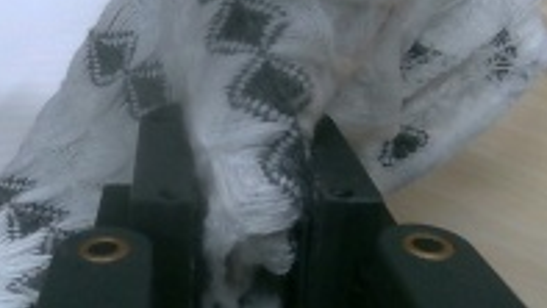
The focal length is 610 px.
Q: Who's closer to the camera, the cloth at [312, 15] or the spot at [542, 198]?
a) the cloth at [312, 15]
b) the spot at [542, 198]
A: a) the cloth at [312, 15]
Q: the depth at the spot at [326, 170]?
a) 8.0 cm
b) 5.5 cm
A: a) 8.0 cm
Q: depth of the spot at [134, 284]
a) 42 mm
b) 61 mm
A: b) 61 mm
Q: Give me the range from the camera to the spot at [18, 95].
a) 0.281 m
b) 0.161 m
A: b) 0.161 m
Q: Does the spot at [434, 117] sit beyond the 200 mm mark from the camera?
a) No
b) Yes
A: a) No
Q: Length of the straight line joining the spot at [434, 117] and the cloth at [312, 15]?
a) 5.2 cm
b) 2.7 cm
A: a) 5.2 cm
